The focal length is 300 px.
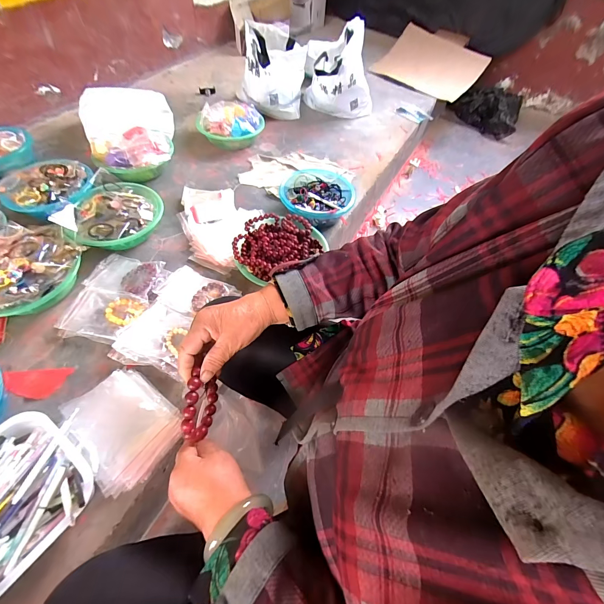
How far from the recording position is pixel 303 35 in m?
1.998

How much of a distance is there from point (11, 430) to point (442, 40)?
2.489 meters

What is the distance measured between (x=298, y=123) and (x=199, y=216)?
721 mm

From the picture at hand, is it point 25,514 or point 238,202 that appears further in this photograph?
point 238,202

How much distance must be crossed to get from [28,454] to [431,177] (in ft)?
5.575

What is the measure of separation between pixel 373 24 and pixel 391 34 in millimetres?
172

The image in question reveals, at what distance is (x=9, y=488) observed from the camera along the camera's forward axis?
44.7cm

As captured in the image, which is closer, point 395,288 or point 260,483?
point 395,288

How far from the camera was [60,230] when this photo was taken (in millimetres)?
752

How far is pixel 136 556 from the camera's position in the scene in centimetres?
31.9

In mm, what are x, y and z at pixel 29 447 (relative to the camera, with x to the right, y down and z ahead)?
(-457, 244, 510)

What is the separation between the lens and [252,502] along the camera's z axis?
30.4cm

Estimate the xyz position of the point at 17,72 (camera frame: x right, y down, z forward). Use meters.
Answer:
(-1.004, -0.810, 1.074)

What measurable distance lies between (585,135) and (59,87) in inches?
66.51

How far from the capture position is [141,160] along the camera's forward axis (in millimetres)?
935

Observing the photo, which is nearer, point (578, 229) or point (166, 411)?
point (578, 229)

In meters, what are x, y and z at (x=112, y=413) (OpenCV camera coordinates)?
(-0.364, 0.214, 0.585)

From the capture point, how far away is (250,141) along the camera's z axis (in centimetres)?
113.6

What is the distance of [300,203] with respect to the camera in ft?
3.024

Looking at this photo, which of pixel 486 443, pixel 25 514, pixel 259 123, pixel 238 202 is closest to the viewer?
pixel 486 443

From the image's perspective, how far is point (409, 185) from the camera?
1.407 meters

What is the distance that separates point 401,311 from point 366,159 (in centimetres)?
109.9

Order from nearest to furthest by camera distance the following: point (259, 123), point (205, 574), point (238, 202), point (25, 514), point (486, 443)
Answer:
point (486, 443) → point (205, 574) → point (25, 514) → point (238, 202) → point (259, 123)
